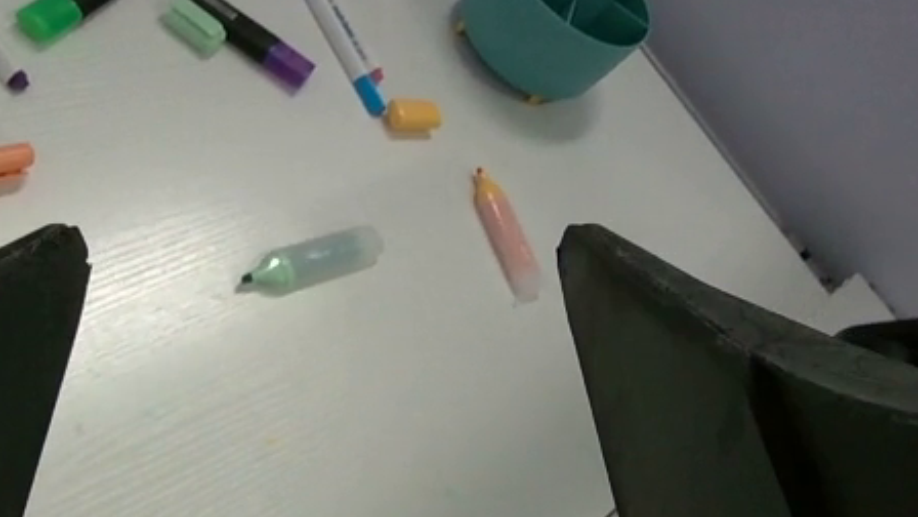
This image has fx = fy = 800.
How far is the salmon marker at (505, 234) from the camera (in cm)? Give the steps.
True size ≈ 10.4 cm
Endpoints: (475, 169), (534, 298)
Size in pixels = √((534 − 475)² + (298 − 169)²) = 142 px
Depth = focal length × true size ÷ size in pixels = 800 × 10.4 ÷ 142 = 58.6 cm
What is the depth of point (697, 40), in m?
0.858
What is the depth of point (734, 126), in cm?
84.6
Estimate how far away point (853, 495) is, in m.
0.064
